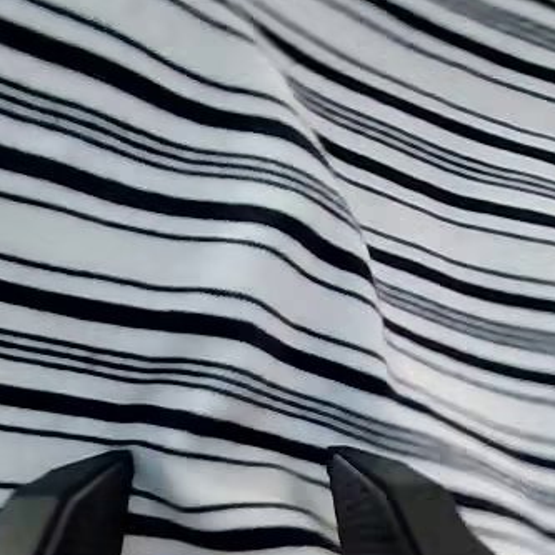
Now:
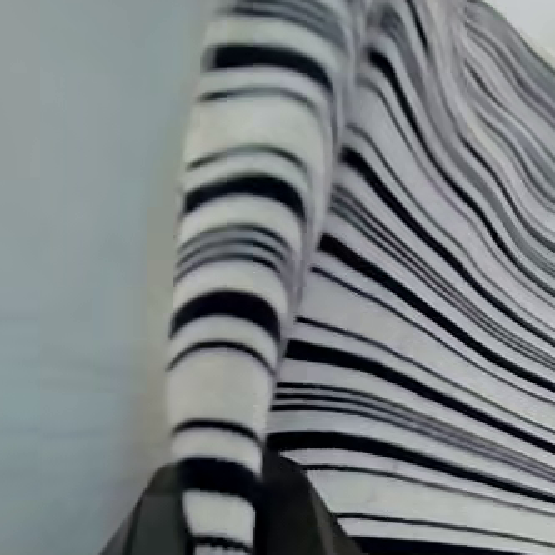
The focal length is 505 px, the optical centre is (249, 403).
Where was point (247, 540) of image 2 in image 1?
moved
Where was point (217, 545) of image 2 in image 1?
moved
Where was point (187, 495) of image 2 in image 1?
moved
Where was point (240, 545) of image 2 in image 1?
moved
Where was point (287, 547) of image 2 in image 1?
on the gripper
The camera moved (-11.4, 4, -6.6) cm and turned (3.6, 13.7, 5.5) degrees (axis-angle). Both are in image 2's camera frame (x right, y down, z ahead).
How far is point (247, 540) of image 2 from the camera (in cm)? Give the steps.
Match in image 1: it moved, so can't triangulate
Depth: about 6.7 cm
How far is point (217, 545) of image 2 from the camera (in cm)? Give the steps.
Match in image 1: it moved, so can't triangulate
Depth: about 6.7 cm
